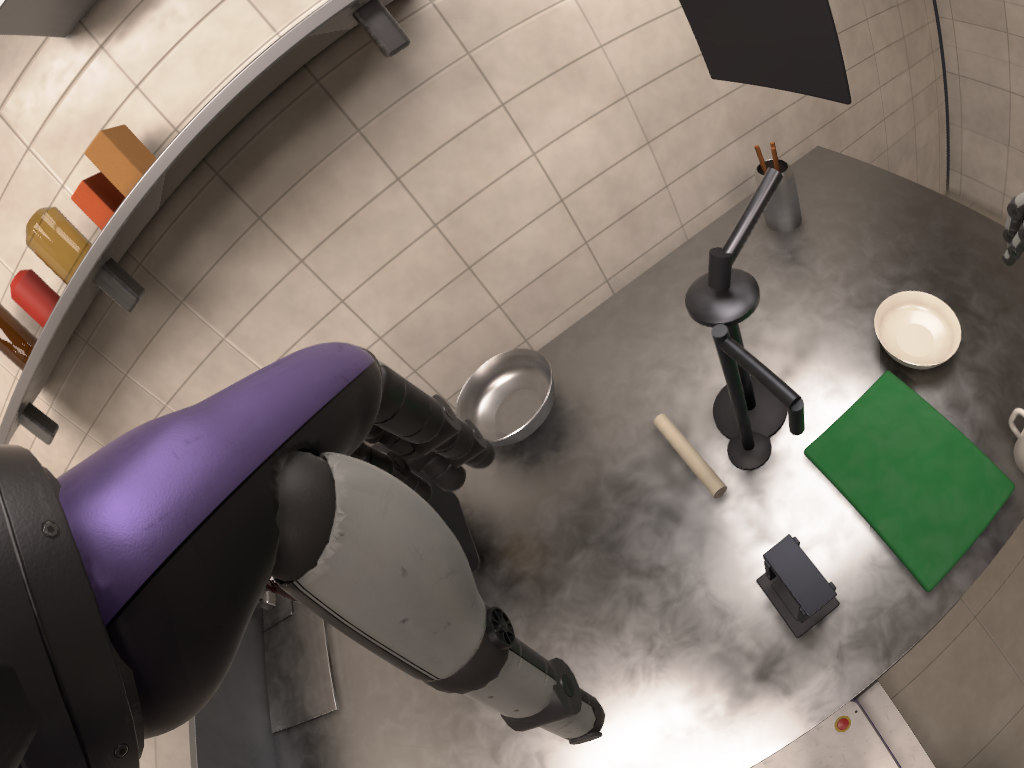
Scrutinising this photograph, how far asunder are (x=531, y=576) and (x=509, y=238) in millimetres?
815

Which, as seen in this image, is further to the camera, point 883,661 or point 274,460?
point 883,661

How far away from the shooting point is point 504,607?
89.6 centimetres

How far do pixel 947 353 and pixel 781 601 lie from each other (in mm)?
594

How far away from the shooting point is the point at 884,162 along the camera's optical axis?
56.28 inches

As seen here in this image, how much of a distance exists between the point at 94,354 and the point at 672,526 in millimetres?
1472

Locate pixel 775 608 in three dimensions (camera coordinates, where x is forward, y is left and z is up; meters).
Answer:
(0.624, -0.432, -0.368)

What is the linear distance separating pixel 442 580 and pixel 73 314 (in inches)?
42.11

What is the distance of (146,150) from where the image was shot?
2.179ft

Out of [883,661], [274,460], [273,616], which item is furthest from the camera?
[273,616]

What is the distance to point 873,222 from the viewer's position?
928mm

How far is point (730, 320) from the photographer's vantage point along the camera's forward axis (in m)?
0.619

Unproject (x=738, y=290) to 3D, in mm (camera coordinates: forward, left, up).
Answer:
(632, -336, 139)

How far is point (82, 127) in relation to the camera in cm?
61.4

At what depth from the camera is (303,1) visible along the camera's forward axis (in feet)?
2.211

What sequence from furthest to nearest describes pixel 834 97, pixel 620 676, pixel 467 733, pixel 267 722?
1. pixel 267 722
2. pixel 467 733
3. pixel 620 676
4. pixel 834 97

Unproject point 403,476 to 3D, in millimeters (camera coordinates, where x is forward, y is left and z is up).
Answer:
(328, 78, -67)

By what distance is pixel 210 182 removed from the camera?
2.715ft

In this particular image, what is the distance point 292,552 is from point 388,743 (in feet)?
3.431

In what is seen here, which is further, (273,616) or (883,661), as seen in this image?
(273,616)

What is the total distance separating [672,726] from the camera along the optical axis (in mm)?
593

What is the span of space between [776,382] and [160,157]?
3.096ft

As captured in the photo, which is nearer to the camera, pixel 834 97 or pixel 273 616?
pixel 834 97
